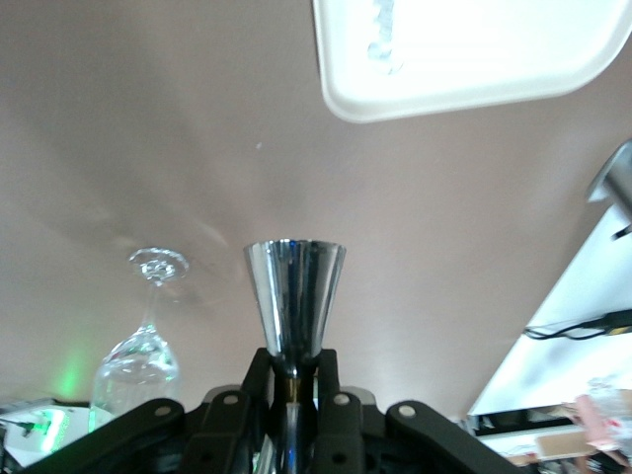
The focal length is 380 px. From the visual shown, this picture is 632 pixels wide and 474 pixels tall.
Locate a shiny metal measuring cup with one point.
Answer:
[294,296]

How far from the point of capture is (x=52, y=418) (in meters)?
0.81

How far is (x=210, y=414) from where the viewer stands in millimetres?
110

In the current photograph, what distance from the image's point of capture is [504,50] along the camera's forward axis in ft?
0.93

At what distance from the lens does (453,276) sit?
0.55 m

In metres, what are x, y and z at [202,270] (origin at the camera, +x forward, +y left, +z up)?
(0.480, 0.146, -0.036)

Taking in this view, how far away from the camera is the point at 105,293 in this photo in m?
0.50

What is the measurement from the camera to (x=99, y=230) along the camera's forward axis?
0.40 m

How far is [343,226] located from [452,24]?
0.746 feet

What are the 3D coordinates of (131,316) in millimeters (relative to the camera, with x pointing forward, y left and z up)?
(556, 274, -110)

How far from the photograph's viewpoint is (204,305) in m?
0.55

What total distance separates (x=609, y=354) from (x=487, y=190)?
814mm

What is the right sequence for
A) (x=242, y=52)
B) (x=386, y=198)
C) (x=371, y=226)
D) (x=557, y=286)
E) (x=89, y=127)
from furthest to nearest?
(x=557, y=286), (x=371, y=226), (x=386, y=198), (x=89, y=127), (x=242, y=52)

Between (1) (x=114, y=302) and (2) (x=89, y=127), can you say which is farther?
(1) (x=114, y=302)

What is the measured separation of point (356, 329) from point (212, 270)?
29.4cm

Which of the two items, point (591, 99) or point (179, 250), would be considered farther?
point (179, 250)

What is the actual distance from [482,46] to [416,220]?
20.0cm

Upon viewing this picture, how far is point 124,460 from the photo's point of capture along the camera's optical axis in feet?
0.31
